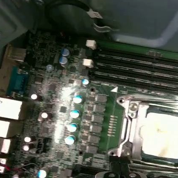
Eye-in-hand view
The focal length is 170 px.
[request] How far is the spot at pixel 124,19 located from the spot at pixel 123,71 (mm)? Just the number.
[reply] 53
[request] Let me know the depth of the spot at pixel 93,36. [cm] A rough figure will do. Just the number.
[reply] 19
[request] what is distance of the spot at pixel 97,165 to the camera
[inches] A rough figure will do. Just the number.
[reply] 7
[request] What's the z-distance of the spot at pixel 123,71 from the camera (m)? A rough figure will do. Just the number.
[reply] 0.18
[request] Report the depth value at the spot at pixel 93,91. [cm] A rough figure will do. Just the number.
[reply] 18
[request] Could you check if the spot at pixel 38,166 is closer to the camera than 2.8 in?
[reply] no
